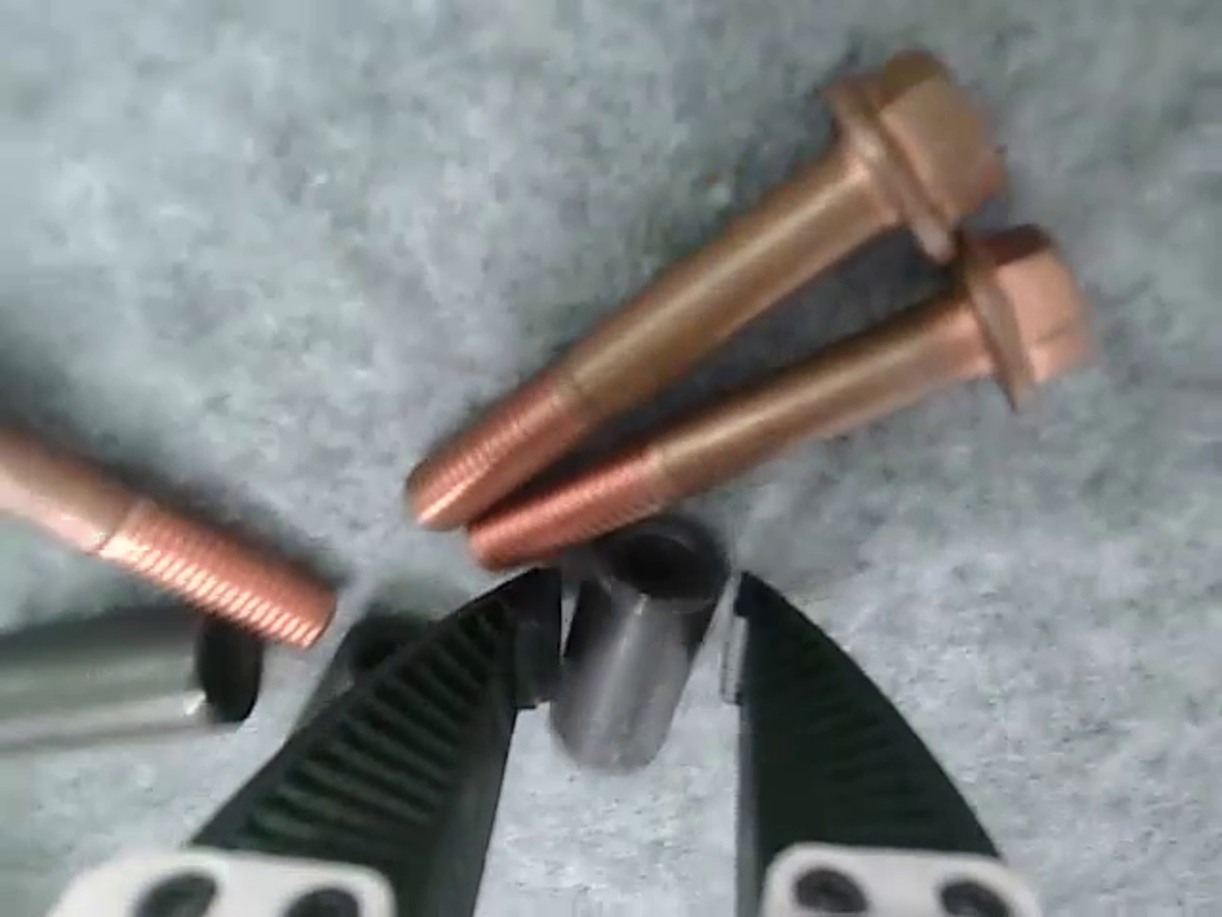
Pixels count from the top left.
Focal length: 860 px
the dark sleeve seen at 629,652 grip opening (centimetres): 1.7
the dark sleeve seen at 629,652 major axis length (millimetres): 37
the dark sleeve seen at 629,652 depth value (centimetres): 11.0
